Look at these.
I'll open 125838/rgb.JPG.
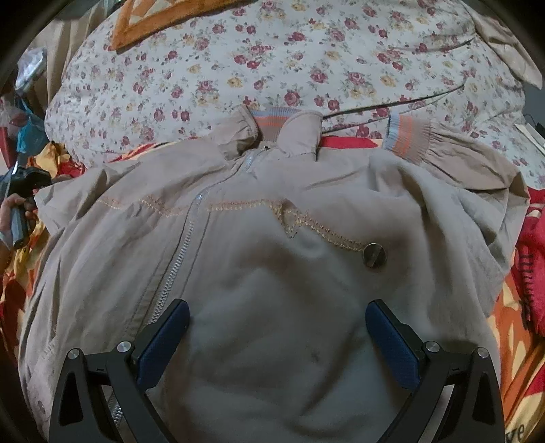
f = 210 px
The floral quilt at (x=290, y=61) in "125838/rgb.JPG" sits 25.7 cm from the camera.
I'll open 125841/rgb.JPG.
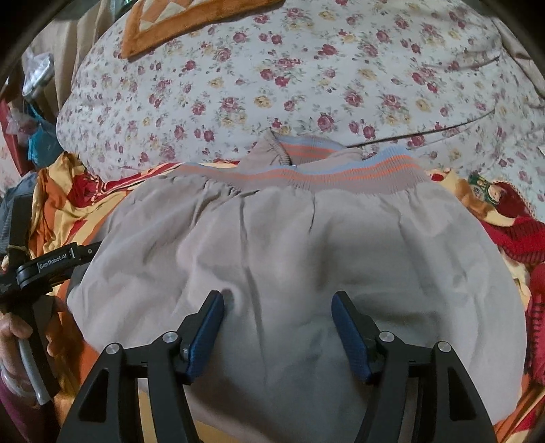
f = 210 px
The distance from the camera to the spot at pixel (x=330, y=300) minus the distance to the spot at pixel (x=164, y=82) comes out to -17.7 cm.
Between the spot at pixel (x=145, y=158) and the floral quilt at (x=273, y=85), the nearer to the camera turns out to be the floral quilt at (x=273, y=85).
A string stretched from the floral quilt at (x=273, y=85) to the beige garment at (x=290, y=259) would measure 28.9 cm.
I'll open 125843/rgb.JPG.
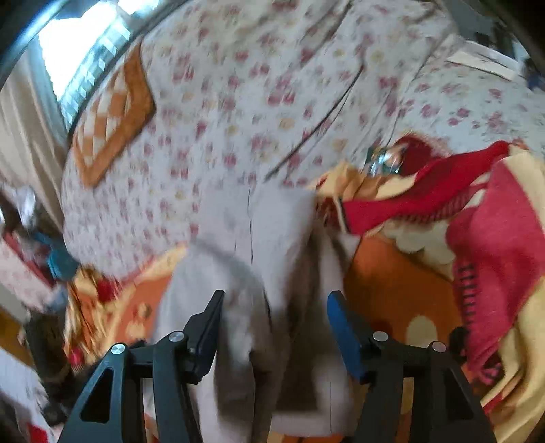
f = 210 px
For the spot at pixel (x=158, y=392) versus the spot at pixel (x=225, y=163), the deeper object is the spot at pixel (x=225, y=163).
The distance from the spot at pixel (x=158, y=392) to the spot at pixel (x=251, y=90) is 43.3 cm.
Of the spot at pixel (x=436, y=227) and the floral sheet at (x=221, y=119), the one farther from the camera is the floral sheet at (x=221, y=119).
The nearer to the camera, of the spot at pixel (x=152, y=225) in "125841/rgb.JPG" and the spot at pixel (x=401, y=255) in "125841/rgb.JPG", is the spot at pixel (x=401, y=255) in "125841/rgb.JPG".
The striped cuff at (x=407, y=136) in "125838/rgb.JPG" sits 17.7 cm from the camera.
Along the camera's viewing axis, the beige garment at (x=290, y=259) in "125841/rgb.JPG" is 13.7 cm out.
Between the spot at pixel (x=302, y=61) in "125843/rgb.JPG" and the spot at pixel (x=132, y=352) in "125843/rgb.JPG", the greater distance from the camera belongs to the spot at pixel (x=302, y=61) in "125843/rgb.JPG".
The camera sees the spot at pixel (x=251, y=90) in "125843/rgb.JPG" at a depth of 32.3 cm.
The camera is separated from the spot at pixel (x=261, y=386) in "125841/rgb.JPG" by 8.6 cm.
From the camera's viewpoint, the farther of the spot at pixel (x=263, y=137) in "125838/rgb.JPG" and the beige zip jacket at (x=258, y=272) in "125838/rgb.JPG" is the spot at pixel (x=263, y=137) in "125838/rgb.JPG".
